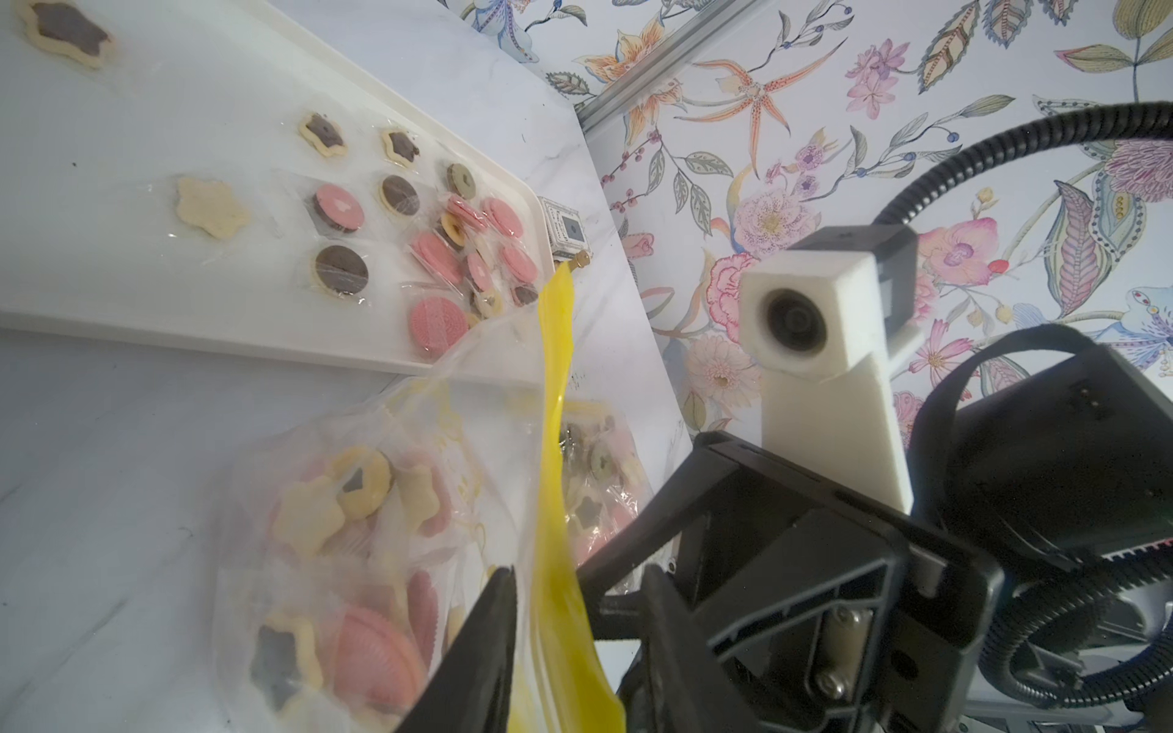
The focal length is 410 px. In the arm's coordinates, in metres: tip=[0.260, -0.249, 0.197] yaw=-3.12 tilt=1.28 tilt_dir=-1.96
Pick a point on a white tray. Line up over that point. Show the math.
White tray: pixel (214, 80)
Going straight down, the gripper lands at: (575, 590)
Gap right in the image ≈ -0.127 m
Gap up in the image ≈ 0.249 m
Image right, in the arm's axes = (cos(yaw), sin(yaw)) = (cos(-3.12), sin(-3.12)) = (-1.000, -0.022)
Image up, in the arm's axes = (-sin(yaw), cos(yaw)) = (0.022, -1.000)
Move = gap right · image right + gap up · image up = -0.127 · (-1.000, -0.022) + 0.249 · (0.022, -1.000) = (0.132, -0.246) m
New position = tip + move = (0.260, -0.249) + (0.132, -0.246) = (0.392, -0.495) m
Distance to move = √(0.132² + (-0.246)²) = 0.279 m
Lined up before the move (within 0.02 m)? 0.279 ≥ 0.02, so no
